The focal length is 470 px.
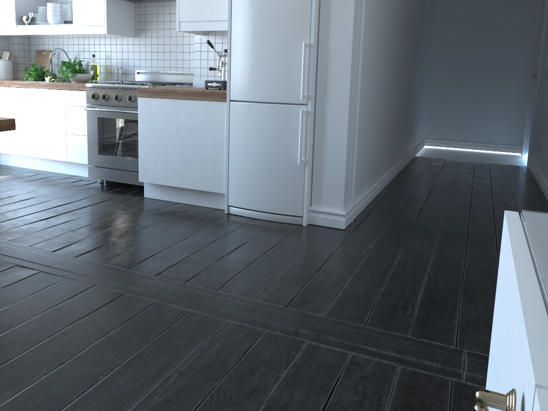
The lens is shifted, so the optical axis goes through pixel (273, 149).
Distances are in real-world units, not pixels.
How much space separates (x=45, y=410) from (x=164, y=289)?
2.66 feet

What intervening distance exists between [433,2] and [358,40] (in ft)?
15.0

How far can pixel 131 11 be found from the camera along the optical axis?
4513 millimetres

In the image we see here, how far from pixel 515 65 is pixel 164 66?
16.9ft

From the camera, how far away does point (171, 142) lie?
3544 mm

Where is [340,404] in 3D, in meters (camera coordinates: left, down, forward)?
(-0.20, 0.78, 1.43)

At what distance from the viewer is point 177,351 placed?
1.68m

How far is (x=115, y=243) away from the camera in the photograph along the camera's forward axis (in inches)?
108

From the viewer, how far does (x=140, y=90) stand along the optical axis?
3595 millimetres

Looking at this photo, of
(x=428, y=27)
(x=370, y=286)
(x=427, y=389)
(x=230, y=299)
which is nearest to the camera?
(x=427, y=389)

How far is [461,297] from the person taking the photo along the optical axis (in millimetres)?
2234

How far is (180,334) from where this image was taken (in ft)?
5.90

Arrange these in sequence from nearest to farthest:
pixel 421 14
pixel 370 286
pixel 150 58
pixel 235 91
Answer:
pixel 370 286
pixel 235 91
pixel 150 58
pixel 421 14

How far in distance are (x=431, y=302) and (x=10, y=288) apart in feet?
6.24

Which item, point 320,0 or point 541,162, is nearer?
point 320,0

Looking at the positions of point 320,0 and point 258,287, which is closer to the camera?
point 258,287

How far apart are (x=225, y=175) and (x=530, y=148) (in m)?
4.22

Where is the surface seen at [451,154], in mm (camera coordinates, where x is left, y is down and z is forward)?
(-2568, 81, 6801)

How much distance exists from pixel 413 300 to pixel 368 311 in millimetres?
250

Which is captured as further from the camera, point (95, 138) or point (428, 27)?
point (428, 27)

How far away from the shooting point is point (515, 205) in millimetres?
3920

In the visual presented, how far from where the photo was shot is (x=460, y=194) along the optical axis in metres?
4.24

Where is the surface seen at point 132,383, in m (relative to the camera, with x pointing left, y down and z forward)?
(0.45, 0.75, 1.50)
